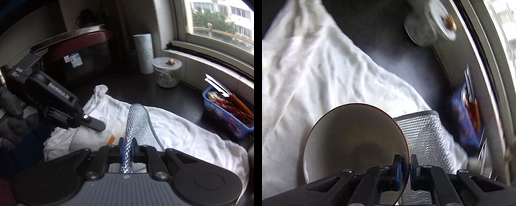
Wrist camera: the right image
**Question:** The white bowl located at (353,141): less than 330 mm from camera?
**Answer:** Yes.

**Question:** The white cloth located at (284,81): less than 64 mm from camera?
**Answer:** No.

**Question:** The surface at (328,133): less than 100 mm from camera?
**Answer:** No.

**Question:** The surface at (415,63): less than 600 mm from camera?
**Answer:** Yes.

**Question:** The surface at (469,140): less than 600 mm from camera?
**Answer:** Yes.

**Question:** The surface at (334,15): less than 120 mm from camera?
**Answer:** No.

